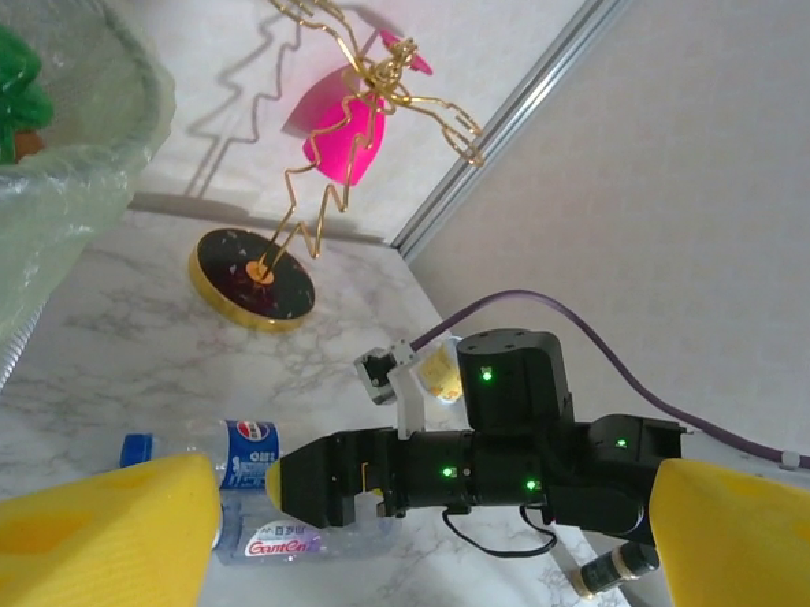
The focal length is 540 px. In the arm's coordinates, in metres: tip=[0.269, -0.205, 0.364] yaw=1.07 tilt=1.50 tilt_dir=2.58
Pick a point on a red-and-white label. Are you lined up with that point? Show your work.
Red-and-white label: at (283, 543)
Spot straight below the gripper: below the image
Gap right in the image ≈ 0.087 m
Gap up in the image ≈ 0.173 m
Image right, in the arm's axes = (cos(yaw), sin(yaw)) = (cos(1.07), sin(1.07)) = (0.480, 0.877)
Image up, in the arm's axes = (-sin(yaw), cos(yaw)) = (-0.877, 0.480)
Move = gap right · image right + gap up · image up = 0.087 · (0.480, 0.877) + 0.173 · (-0.877, 0.480) = (-0.110, 0.159) m
New position = tip + move = (0.269, -0.205) + (-0.110, 0.159) = (0.159, -0.046) m
Length of the move = √((-0.110)² + 0.159²) = 0.193 m
Lined up (within 0.02 m)? 0.193 ≥ 0.02, so no
